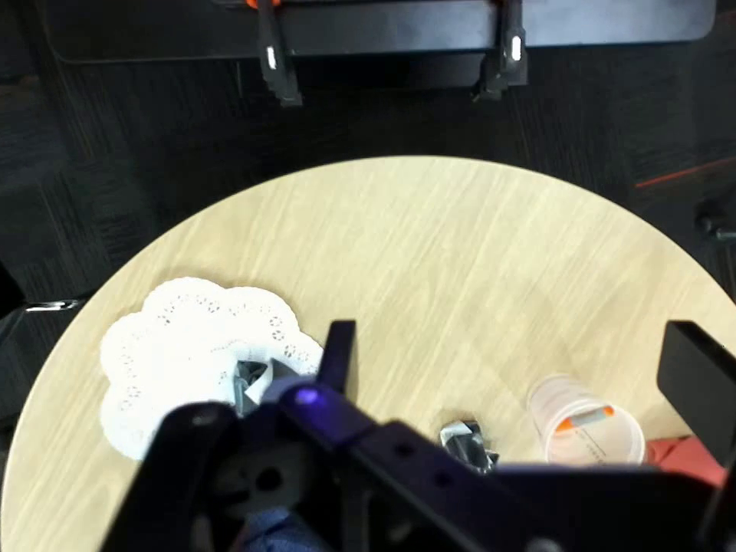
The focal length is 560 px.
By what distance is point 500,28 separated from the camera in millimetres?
507

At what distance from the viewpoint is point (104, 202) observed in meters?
1.34

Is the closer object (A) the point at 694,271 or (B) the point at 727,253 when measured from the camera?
(A) the point at 694,271

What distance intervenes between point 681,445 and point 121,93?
4.186ft

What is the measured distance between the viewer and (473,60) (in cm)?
117.1

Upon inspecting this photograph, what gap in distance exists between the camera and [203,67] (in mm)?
1278

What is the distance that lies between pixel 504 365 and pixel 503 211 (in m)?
0.17

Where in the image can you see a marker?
(586, 418)

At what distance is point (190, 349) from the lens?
59.2 centimetres

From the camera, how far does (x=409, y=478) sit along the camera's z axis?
85mm

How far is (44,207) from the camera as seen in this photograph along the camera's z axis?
4.401 feet

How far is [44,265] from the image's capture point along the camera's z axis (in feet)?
4.49

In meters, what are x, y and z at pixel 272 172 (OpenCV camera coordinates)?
(-0.219, -0.238, 1.317)

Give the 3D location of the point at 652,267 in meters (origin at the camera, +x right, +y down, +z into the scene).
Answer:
(0.305, -0.009, 0.585)

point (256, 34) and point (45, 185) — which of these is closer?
point (256, 34)

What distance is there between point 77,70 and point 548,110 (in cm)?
105.9

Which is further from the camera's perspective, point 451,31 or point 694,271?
point 694,271

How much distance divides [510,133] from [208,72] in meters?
0.70
